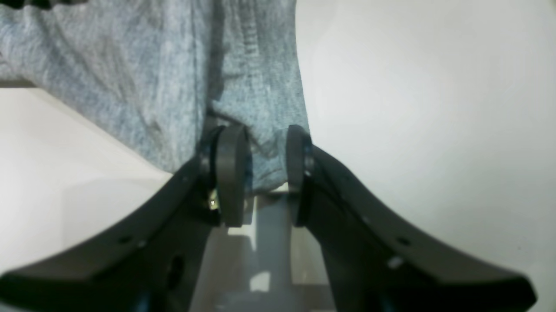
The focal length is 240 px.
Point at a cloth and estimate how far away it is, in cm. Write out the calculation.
Location: (151, 64)
Endpoints: (53, 95), (302, 95)
Apparent size = 302 − 53 = 249 px
Actual size ≈ 11.3 cm
Depth = focal length × actual size ÷ apparent size = 240 × 11.3 ÷ 249 = 10.9 cm
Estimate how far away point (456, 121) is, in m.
0.13
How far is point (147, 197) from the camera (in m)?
0.12
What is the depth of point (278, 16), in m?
0.11
